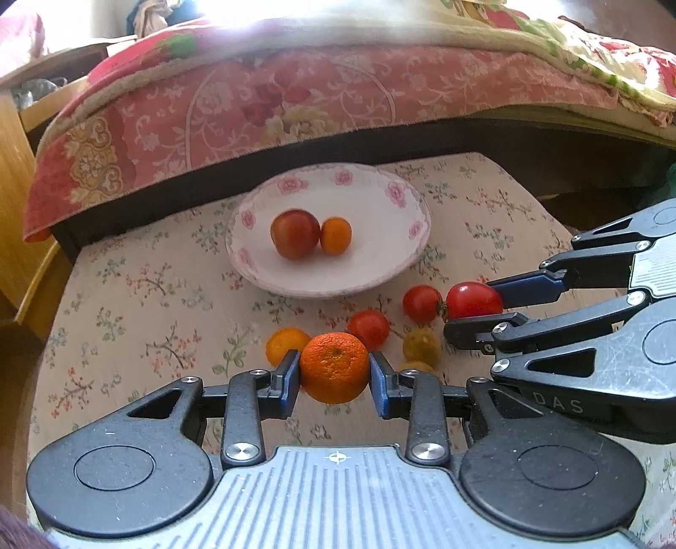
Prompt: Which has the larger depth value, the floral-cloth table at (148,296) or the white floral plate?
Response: Given the floral-cloth table and the white floral plate, the farther one from the lens is the floral-cloth table.

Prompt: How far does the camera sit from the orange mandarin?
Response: The orange mandarin lies at roughly 13.4 cm from the camera.

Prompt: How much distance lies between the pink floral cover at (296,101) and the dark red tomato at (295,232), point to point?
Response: The Euclidean distance from the pink floral cover to the dark red tomato measures 17.4 cm.

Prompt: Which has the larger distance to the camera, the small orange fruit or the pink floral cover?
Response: Between the small orange fruit and the pink floral cover, the more distant from the lens is the pink floral cover.

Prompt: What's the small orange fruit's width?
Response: Edge to edge, the small orange fruit spans 2.6 cm.

